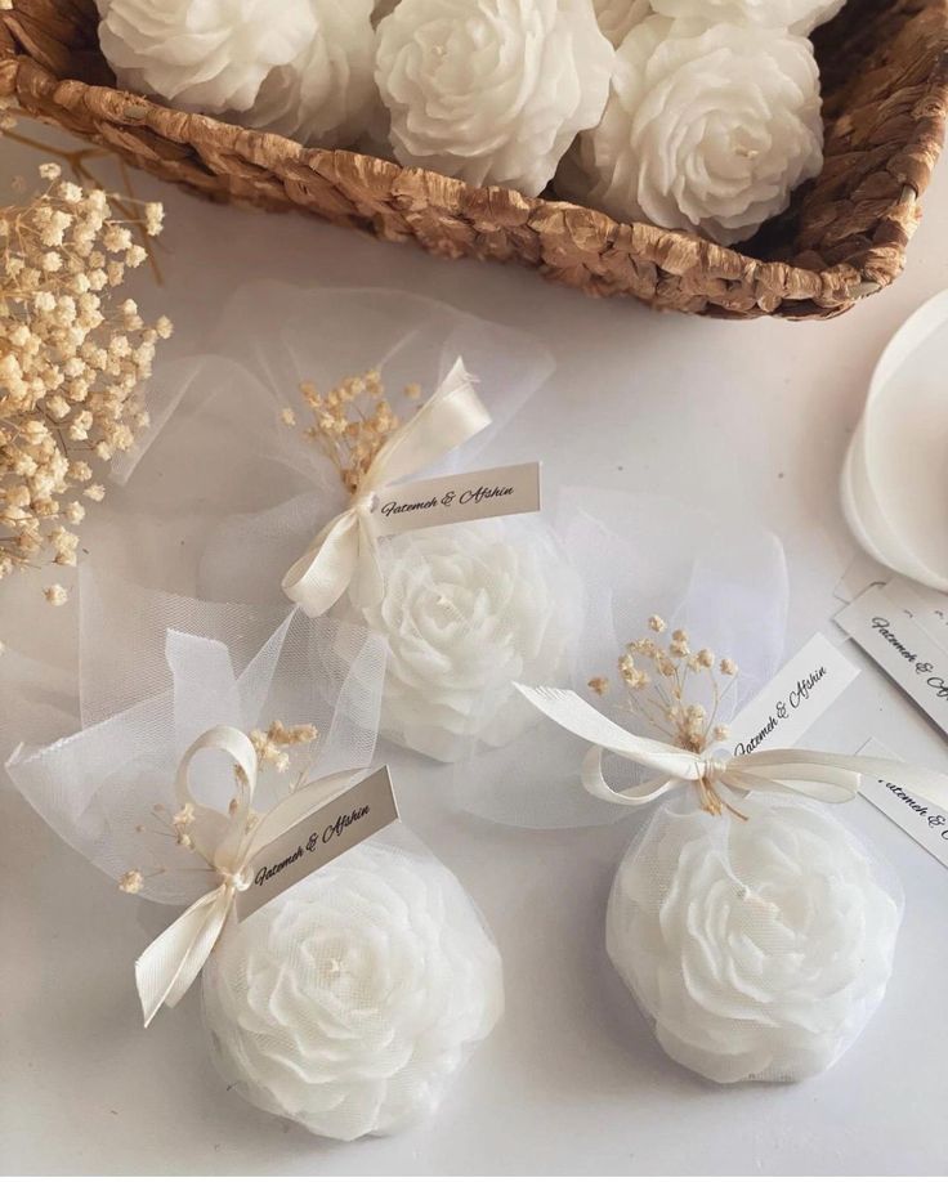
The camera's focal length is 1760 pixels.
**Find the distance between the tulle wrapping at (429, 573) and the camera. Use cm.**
That's 38.1 cm.

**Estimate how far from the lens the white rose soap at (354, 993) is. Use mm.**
Maybe 352 mm.

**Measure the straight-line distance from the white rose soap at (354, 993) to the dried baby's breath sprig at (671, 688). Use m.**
I'd say 0.097 m.

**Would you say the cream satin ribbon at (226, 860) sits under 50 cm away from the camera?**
yes

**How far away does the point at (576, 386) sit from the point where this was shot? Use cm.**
41.9 cm.

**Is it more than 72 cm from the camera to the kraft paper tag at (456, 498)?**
no

